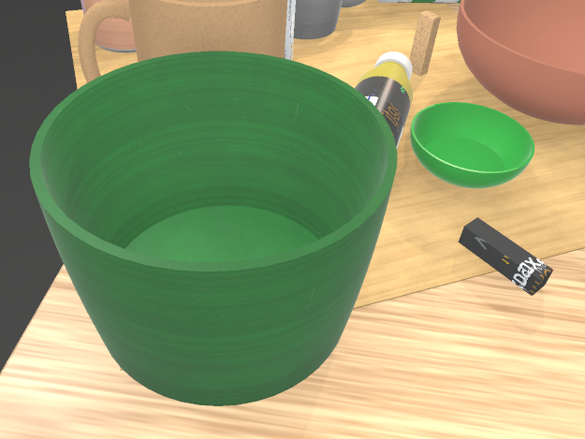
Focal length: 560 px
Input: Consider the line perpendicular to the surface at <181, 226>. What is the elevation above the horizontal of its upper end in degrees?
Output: 90
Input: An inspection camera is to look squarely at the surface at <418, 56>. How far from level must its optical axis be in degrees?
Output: 0
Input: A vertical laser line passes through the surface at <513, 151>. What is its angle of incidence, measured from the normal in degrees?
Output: 55
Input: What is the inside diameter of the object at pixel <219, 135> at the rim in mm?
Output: 143
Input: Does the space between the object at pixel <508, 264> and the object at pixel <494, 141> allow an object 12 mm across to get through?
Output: Yes
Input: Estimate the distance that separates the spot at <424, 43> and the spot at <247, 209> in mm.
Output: 234
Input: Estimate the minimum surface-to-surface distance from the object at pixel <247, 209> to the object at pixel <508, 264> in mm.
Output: 75
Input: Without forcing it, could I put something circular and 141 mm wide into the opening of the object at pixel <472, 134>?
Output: No
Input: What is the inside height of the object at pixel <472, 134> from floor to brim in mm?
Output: 22
